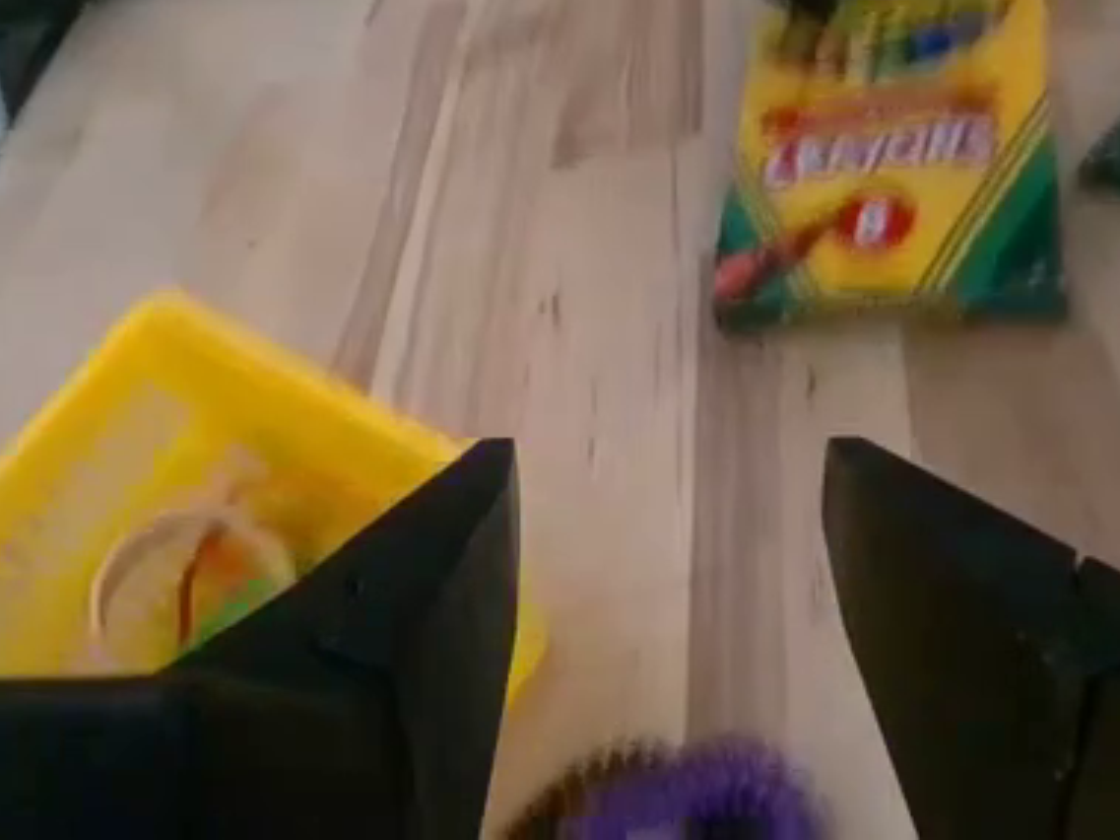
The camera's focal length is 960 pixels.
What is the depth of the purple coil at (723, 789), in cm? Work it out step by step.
True size ≈ 3.1 cm
Edge pixels: (604, 789), (802, 789)
Size in the image = 802 - 604 = 198 px
Distance = focal length * true size / size in the image = 960 * 3.1 / 198 = 15.0 cm
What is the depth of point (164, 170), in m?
0.350
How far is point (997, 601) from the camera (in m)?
0.069
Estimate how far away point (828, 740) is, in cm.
16.2
